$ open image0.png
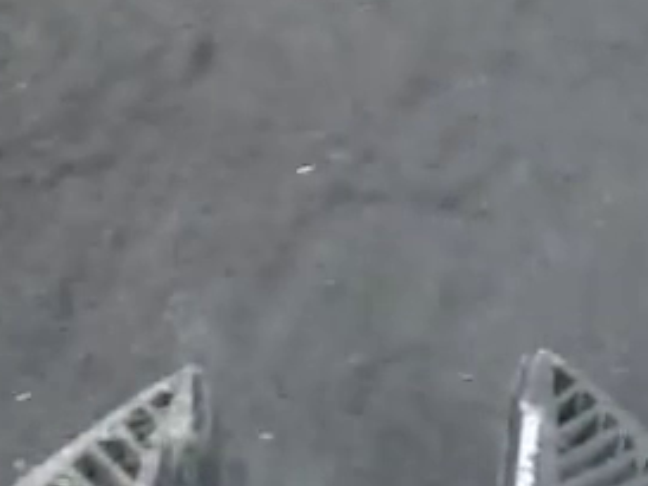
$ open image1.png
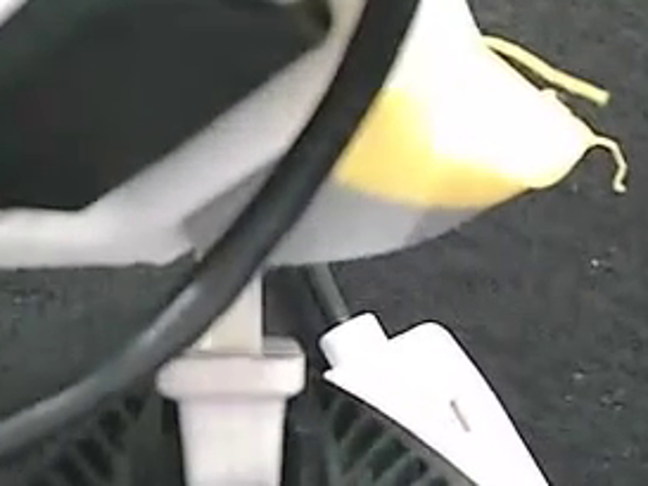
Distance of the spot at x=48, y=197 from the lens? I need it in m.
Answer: 0.087
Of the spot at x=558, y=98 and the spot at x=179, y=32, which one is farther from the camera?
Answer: spot at x=558, y=98
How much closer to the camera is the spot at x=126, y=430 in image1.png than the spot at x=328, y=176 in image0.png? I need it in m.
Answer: 0.052
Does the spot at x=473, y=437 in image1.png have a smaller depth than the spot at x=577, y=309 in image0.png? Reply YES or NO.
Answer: NO
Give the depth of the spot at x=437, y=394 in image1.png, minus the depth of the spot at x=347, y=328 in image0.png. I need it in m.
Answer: 0.029
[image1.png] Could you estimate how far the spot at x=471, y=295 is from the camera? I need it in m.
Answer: 0.221
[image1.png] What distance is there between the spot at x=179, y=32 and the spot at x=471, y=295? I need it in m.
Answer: 0.154
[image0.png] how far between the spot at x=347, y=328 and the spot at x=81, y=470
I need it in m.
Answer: 0.057
